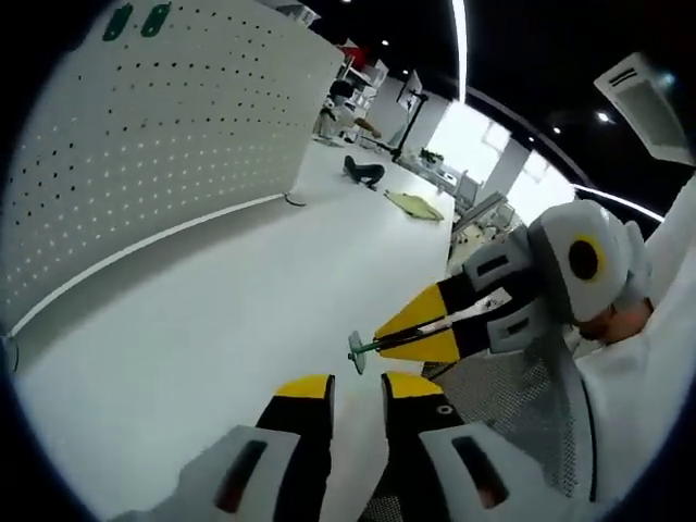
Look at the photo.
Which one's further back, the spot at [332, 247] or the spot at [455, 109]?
the spot at [455, 109]

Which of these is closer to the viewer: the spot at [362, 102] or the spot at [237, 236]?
The spot at [237, 236] sits closer.

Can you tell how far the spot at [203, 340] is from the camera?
Maybe 19.8 cm.

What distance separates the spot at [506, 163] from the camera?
Maybe 426.3 cm.

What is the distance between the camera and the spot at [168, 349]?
16.7 cm from the camera.

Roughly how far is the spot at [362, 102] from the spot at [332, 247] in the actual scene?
approx 475.5 cm

